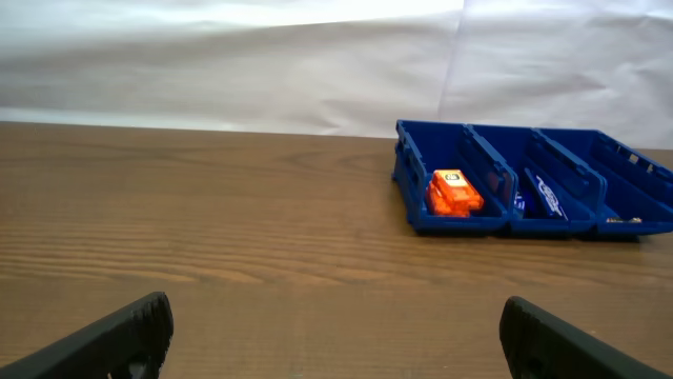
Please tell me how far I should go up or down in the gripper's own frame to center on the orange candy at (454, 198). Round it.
Move the gripper 10 centimetres down.

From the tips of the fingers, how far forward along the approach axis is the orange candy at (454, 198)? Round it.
27 centimetres ahead.

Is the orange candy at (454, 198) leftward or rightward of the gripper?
My answer: right.

